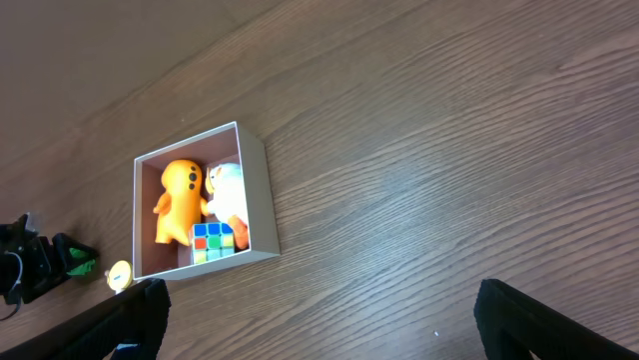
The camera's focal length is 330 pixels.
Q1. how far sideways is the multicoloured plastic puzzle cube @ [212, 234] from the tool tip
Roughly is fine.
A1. That's 6 in left.

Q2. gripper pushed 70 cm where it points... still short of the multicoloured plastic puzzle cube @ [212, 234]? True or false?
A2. false

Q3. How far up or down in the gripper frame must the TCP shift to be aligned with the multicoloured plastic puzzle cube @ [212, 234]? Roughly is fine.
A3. It's 8 in down.

